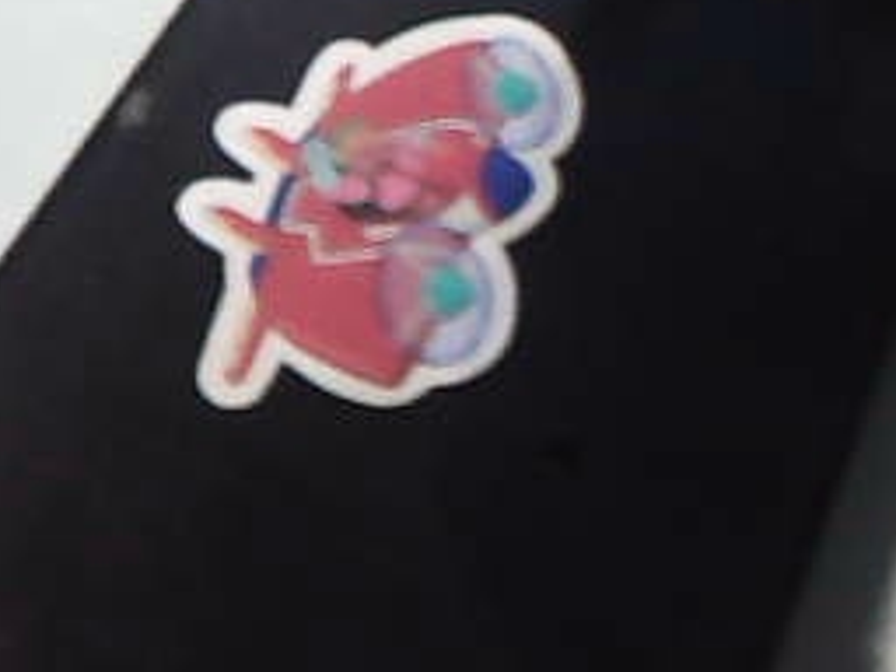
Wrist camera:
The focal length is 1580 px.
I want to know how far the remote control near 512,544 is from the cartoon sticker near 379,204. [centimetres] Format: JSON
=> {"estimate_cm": 3.5}
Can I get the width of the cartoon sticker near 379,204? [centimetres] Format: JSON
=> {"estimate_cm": 3.6}
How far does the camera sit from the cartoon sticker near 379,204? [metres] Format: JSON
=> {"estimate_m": 0.155}
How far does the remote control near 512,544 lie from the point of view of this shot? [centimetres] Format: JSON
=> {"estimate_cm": 14.4}
